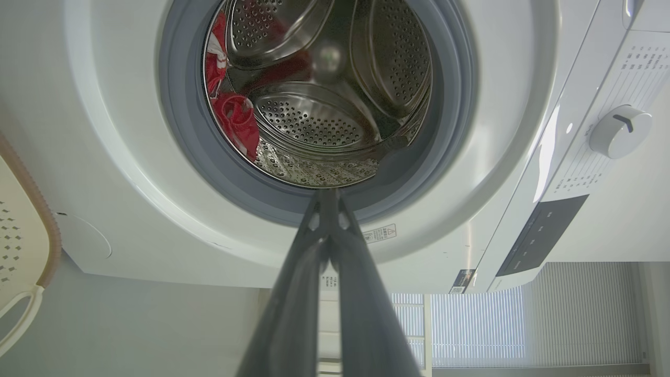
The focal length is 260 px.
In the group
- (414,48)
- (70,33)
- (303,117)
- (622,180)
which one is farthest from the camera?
(303,117)

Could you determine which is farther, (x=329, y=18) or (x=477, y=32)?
(x=329, y=18)

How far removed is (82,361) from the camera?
0.492 meters

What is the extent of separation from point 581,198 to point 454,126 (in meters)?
0.224

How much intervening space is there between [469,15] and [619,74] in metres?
0.165

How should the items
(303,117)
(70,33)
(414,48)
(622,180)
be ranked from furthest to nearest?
1. (303,117)
2. (414,48)
3. (622,180)
4. (70,33)

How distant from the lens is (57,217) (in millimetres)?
384

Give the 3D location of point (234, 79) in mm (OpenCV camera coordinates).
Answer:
(-251, -259, 654)

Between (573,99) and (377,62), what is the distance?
0.416 m

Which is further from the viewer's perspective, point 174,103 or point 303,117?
point 303,117

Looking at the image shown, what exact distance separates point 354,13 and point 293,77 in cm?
20.0

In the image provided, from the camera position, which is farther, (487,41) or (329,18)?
(329,18)

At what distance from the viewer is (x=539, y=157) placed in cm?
29.1

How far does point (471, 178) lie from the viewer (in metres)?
0.327

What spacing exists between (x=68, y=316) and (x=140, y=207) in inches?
13.44

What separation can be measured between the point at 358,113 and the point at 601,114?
19.35 inches

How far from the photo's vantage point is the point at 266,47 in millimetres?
610

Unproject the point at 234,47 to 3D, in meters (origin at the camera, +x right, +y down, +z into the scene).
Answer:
(-0.235, -0.321, 0.614)

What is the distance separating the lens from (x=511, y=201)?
1.073 feet

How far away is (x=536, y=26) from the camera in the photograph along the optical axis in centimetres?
22.8

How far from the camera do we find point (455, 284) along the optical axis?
42.2cm

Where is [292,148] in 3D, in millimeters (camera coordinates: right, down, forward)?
(-115, -95, 742)

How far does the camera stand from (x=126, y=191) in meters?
0.346
